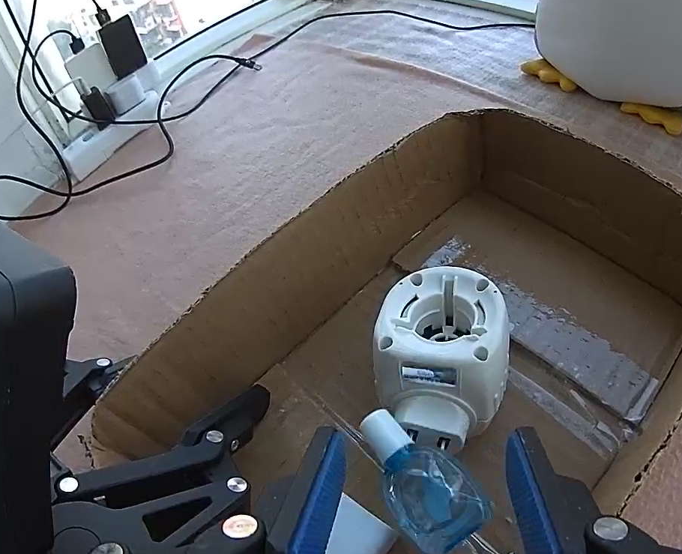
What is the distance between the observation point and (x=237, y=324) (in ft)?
0.691

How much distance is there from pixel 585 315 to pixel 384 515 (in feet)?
0.449

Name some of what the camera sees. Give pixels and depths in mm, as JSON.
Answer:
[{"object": "bottle", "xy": [434, 493], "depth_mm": 137}, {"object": "white power strip", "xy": [112, 115], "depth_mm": 431}]

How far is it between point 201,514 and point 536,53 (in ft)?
1.516

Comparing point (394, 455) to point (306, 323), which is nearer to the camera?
point (394, 455)

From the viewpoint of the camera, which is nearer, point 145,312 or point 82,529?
point 82,529

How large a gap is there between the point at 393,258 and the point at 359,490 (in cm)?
12.6

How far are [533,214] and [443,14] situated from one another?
363 mm

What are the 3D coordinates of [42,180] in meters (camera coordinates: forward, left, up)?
(0.422, 0.329, 0.110)

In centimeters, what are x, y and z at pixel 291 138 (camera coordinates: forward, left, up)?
(36.8, 4.3, 11.3)

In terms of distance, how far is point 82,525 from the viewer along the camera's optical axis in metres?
0.113

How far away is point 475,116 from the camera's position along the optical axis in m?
0.240

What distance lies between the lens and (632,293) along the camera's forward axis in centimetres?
20.7

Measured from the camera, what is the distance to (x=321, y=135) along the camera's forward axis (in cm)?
36.0

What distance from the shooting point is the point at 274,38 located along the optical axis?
52.5cm

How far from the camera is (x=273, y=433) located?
0.210m

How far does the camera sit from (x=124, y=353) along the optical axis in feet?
0.899

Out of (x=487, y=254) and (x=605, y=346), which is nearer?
(x=605, y=346)
